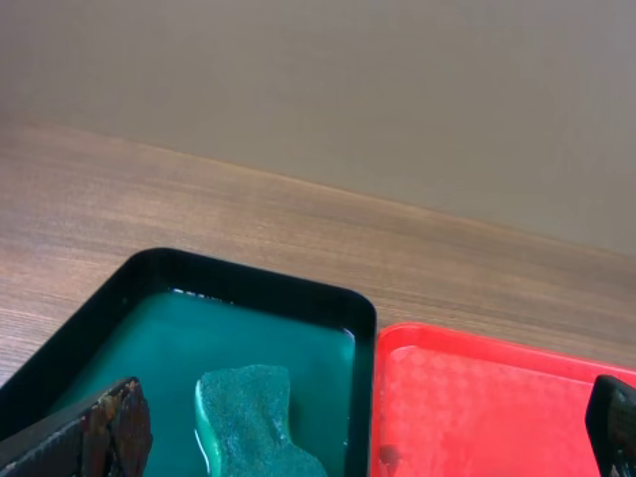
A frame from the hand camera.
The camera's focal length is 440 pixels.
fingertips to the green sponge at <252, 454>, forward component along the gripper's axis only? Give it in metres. Around 0.084 m
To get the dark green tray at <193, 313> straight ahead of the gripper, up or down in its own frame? Down
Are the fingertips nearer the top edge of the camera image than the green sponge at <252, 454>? Yes
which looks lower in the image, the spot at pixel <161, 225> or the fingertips The fingertips
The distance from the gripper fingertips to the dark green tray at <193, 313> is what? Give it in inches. Around 10.8 in
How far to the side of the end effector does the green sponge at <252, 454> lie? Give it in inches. Left 2.4 in
